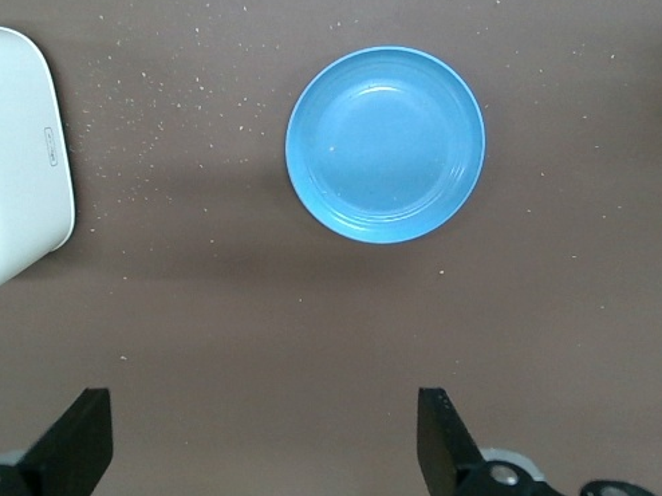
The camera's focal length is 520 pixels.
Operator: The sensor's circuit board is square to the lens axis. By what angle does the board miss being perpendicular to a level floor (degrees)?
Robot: 70 deg
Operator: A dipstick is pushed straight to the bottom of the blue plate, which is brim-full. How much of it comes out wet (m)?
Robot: 0.016 metres
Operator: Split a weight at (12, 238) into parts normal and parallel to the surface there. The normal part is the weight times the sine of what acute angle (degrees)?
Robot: 3 deg
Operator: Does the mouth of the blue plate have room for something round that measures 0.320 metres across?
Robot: No
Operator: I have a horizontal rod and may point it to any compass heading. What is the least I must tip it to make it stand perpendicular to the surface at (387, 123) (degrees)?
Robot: 88 deg
